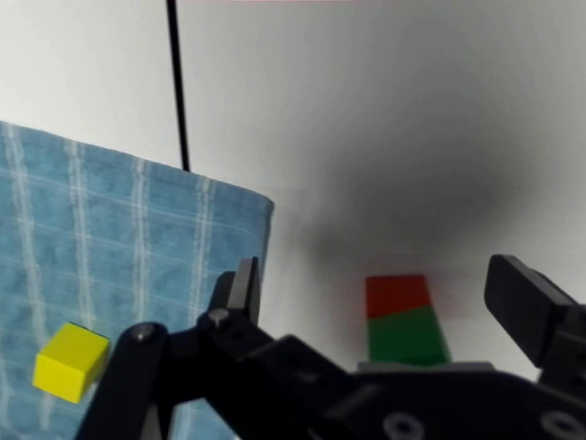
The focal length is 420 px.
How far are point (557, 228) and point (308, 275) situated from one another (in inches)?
7.72

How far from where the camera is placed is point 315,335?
0.40 meters

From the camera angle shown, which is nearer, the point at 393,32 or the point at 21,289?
the point at 393,32

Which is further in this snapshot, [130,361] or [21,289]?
[21,289]

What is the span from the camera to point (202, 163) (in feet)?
1.11

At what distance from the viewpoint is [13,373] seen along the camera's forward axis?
49.4cm

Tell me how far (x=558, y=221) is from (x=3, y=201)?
472 millimetres

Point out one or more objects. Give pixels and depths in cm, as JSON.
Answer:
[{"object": "bright yellow block", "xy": [69, 363], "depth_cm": 40.5}]

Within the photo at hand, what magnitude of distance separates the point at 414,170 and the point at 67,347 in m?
0.37

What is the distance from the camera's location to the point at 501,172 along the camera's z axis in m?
0.30

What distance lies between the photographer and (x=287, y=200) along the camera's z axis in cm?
34.0

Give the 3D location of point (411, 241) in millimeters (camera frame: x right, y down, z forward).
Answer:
(95, 17, 339)

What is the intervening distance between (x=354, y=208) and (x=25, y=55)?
28.3 cm

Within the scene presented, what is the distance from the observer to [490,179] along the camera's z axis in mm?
307

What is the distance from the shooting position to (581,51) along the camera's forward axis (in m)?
0.26

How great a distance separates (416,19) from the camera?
0.884ft

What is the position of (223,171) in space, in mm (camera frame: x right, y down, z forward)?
(-57, -39, 339)
